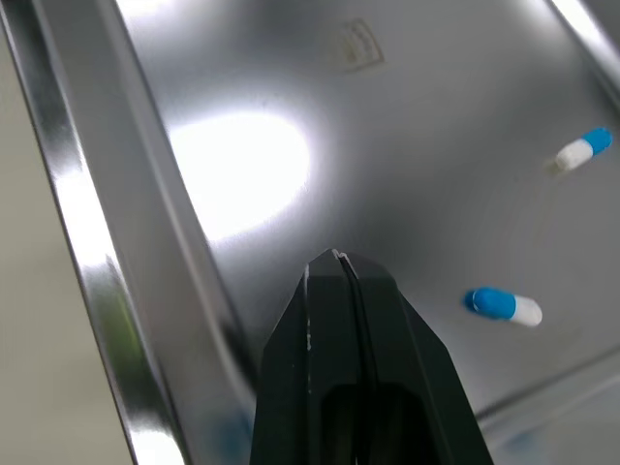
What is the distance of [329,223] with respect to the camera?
0.390 feet

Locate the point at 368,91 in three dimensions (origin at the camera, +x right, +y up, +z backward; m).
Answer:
(0.020, 0.051, -0.134)

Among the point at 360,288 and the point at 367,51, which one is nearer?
the point at 360,288

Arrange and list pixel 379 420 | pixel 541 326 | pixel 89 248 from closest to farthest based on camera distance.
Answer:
1. pixel 379 420
2. pixel 89 248
3. pixel 541 326

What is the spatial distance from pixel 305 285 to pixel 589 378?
3.93 inches

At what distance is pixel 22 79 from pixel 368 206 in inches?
4.07

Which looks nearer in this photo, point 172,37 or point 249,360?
point 249,360

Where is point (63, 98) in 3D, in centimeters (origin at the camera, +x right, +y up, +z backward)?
(-7.0, 3.8, -10.4)

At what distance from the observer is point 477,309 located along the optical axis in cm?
11.7

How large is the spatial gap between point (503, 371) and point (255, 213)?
0.296 feet

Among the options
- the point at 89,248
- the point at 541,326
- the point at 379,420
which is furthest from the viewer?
the point at 541,326

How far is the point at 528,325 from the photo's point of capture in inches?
4.67

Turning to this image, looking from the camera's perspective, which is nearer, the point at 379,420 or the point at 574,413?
the point at 379,420

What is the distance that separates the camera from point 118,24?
0.129 metres

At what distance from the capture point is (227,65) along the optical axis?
5.12 inches

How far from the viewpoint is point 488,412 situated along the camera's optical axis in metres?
0.111

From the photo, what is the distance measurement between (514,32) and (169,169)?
0.464 ft

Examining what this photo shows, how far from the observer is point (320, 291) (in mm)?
72

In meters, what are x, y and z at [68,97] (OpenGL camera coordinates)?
(-0.069, 0.039, -0.106)

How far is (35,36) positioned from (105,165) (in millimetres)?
42

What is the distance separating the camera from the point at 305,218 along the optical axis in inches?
4.66

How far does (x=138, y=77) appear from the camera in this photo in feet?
0.411

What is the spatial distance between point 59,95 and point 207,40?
53mm
